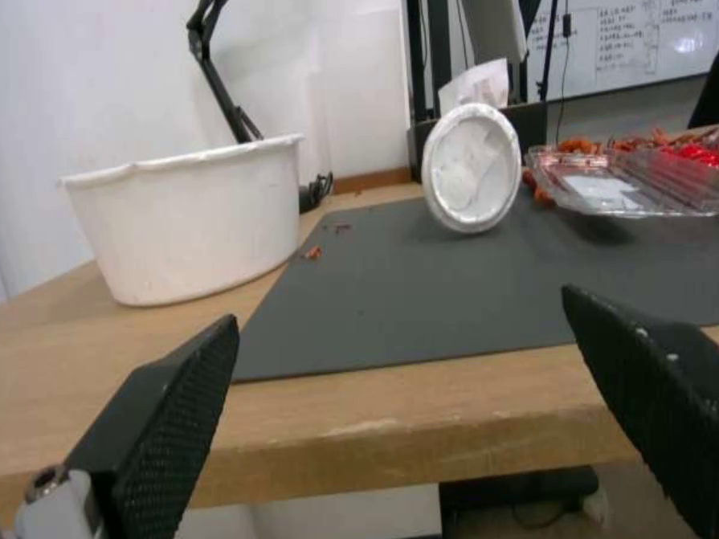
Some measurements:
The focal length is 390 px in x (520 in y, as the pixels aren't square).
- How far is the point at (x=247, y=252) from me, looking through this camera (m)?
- 0.358 m.
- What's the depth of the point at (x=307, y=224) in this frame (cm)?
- 56.6 cm.
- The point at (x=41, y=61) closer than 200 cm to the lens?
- Yep.
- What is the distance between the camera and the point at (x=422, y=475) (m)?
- 0.165 m.
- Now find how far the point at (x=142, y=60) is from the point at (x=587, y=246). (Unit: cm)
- 82.2 cm.
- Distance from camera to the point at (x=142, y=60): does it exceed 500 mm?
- Yep.
